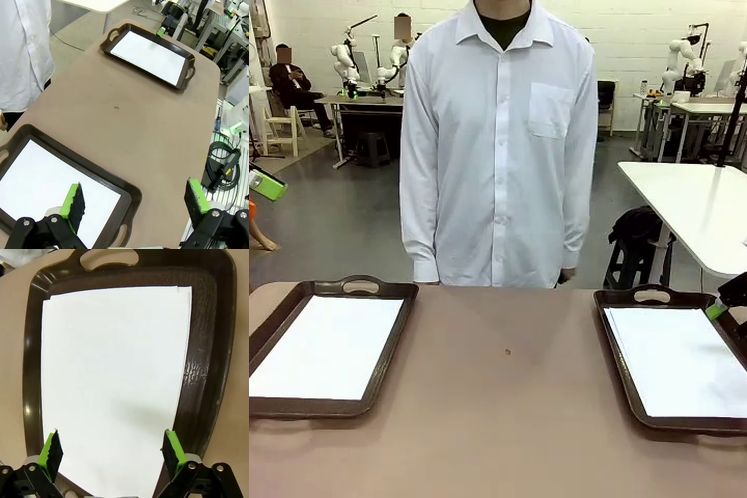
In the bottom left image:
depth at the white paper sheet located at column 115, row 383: 21.7 cm
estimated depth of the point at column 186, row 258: 14.9 cm
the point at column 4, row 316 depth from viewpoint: 36.7 cm
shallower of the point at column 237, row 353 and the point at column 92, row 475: the point at column 237, row 353
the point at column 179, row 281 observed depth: 16.6 cm
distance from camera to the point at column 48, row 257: 27.0 cm
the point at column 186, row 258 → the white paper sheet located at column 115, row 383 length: 15.7 cm
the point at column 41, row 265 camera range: 28.1 cm
